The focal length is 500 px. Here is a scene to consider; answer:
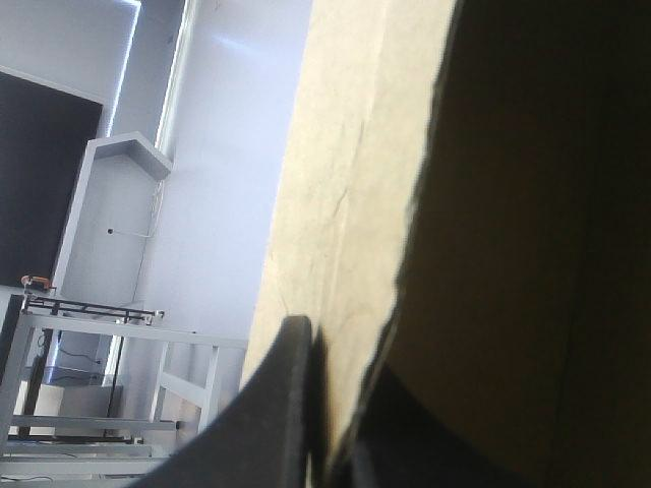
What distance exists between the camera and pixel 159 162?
302.2 cm

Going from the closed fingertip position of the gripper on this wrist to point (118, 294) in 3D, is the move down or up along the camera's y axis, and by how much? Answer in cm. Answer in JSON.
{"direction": "down", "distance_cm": 40.5}

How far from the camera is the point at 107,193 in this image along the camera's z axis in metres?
2.972

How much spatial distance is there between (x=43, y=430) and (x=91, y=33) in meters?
2.258

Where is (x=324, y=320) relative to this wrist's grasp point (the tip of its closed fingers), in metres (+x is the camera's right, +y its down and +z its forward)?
(-0.001, -0.012, -0.026)

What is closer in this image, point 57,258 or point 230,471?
point 230,471

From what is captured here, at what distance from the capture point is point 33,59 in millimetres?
2917

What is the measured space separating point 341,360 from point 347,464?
1.6 centimetres

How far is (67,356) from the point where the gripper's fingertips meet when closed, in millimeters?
3049

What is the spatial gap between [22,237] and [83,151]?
1.905ft

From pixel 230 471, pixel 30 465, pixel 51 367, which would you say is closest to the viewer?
pixel 230 471

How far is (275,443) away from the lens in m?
0.068

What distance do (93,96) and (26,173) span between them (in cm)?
61.0

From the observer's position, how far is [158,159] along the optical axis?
301.8cm

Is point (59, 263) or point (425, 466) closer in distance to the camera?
point (425, 466)

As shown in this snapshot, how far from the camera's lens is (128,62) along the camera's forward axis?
3195mm

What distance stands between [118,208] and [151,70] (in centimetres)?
94.6

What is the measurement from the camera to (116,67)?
3156 millimetres

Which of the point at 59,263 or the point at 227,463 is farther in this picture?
the point at 59,263

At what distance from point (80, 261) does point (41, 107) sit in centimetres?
90.8

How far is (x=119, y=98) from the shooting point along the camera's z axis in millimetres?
3143

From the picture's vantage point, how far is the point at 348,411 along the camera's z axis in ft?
0.250

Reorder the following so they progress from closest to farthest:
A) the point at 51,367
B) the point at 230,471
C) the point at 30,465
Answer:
1. the point at 230,471
2. the point at 30,465
3. the point at 51,367

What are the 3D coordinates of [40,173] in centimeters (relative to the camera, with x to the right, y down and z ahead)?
(-156.3, -25.4, 282.6)

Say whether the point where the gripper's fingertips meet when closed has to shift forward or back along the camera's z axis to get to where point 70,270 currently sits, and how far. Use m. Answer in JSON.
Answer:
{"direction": "forward", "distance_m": 2.690}

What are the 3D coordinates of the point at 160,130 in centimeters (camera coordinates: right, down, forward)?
(-103.5, -56.9, 324.4)

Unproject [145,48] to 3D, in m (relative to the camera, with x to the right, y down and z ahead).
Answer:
(-1.128, -1.101, 3.263)
